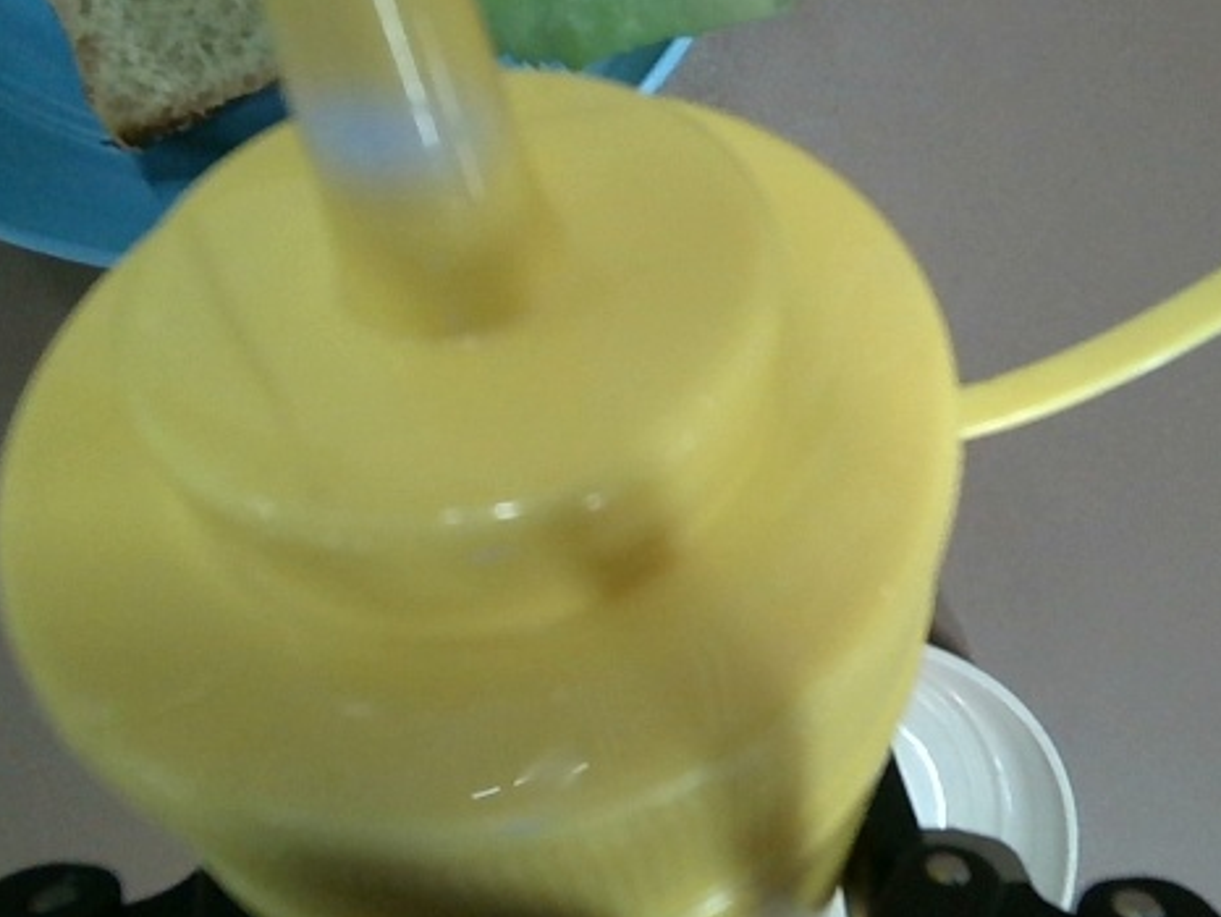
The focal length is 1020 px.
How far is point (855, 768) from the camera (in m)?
0.102
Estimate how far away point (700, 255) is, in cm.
7.7
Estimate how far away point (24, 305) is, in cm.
20.3
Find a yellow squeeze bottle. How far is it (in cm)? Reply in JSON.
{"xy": [488, 556], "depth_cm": 6.8}
